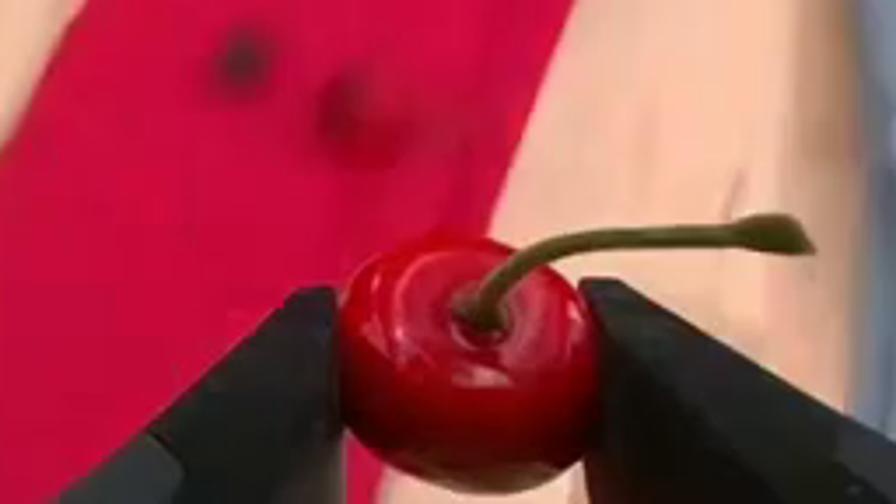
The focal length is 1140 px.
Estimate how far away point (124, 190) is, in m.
0.298
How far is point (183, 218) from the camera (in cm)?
29.6
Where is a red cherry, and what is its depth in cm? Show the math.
Location: (467, 404)
Edge pixels: (467, 239), (467, 491)
Span in pixels = 491 - 239 = 252 px
Actual span: about 2.2 cm
Depth = focal length * actual span / span in pixels = 1140 * 2.2 / 252 = 10.0 cm
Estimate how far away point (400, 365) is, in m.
0.093
